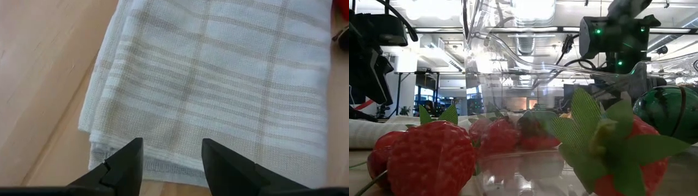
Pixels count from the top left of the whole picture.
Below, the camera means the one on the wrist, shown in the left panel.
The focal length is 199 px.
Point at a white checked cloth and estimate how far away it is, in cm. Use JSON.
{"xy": [220, 79], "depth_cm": 15.7}
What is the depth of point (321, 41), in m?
0.159
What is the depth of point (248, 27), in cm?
16.2
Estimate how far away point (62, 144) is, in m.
0.165
